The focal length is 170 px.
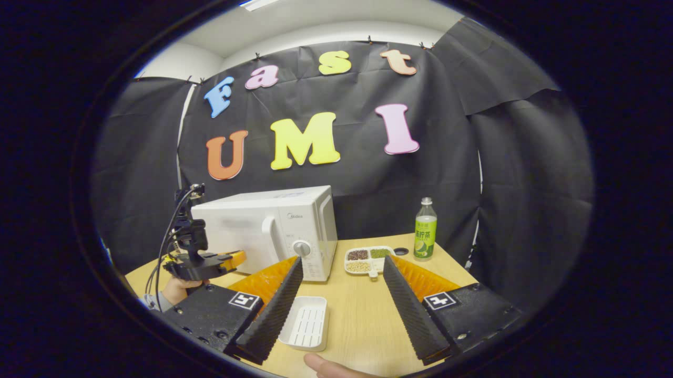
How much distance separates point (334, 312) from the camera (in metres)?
0.27

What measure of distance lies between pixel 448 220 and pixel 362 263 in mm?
557

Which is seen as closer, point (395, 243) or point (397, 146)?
point (395, 243)

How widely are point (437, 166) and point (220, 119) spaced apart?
4.192ft

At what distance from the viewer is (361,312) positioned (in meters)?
0.26

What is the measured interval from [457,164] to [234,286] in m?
0.92

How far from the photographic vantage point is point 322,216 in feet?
1.39

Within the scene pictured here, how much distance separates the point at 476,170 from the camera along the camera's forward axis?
0.65 m

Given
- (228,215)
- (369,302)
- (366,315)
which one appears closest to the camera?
(366,315)

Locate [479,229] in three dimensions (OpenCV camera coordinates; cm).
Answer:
(76.3, 22.9, 65.1)

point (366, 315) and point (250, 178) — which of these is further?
point (250, 178)

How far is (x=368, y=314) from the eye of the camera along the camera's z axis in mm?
248

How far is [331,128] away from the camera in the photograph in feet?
2.52

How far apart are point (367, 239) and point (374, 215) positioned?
152mm

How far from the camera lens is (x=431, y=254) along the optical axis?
424 mm

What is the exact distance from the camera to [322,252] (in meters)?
0.38

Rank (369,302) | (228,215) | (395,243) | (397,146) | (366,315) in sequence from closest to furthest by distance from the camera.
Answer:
(366,315) < (369,302) < (228,215) < (395,243) < (397,146)

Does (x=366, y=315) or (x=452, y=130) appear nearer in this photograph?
(x=366, y=315)

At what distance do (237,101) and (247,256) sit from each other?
100.6cm

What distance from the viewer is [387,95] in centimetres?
70.6

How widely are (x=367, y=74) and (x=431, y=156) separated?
0.62 m

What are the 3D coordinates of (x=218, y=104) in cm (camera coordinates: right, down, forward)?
(-79.8, -66.2, 74.8)

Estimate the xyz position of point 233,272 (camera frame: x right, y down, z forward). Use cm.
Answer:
(-34.6, 29.9, 41.1)
